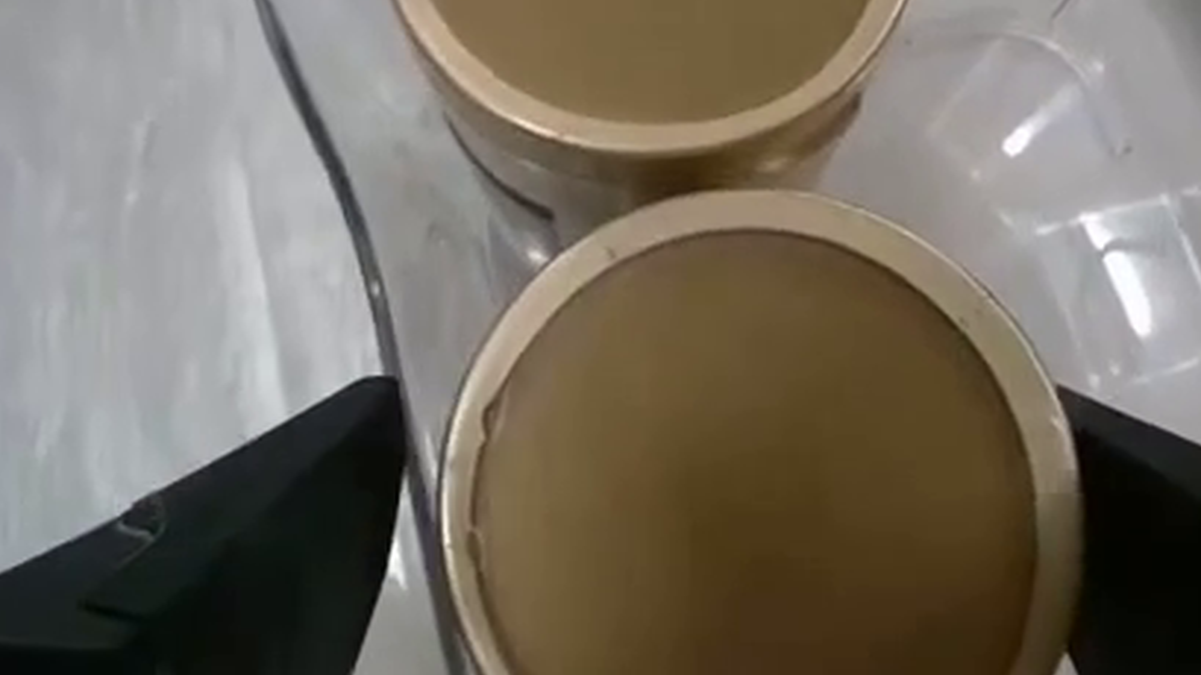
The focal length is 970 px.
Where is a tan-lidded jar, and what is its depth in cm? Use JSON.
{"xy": [762, 488], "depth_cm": 9.0}
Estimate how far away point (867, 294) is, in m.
0.094
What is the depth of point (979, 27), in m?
0.231
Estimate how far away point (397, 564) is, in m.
0.197
